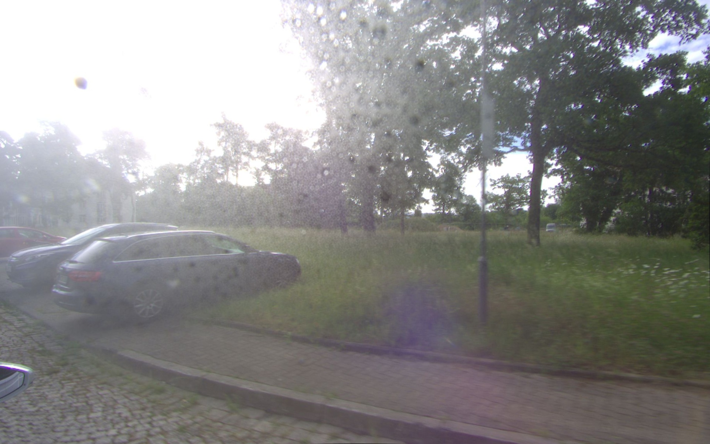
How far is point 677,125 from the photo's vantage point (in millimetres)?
15434

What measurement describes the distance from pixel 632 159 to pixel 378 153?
18.0 meters

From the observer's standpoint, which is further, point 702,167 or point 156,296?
point 702,167

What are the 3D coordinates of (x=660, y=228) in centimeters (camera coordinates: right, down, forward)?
(2825, -3, 3360)

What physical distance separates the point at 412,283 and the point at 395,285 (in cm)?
29

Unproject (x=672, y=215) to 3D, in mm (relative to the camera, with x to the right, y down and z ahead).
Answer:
(27449, -1061, 31461)

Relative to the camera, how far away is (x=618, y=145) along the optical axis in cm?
1720

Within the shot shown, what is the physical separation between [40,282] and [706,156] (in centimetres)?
2514

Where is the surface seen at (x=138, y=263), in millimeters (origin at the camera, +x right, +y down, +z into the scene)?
(-3504, 542, 5854)

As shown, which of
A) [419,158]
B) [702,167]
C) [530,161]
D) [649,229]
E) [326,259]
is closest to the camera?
[326,259]

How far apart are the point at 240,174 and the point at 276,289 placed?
65844mm

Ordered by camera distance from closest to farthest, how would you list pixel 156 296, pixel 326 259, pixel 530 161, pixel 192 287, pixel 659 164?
pixel 156 296 → pixel 192 287 → pixel 326 259 → pixel 659 164 → pixel 530 161

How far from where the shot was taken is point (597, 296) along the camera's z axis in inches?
180

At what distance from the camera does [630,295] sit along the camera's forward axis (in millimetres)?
4926

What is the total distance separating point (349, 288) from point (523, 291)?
8.94 feet

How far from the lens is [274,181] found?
7129cm

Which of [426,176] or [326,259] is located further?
[426,176]

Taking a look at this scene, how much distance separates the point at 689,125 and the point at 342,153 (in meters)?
20.2

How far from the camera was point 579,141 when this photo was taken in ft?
62.1

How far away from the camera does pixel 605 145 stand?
19.7 metres

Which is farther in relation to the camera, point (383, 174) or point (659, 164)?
point (383, 174)

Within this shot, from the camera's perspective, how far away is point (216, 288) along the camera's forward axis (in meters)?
6.75

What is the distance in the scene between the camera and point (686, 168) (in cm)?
1822
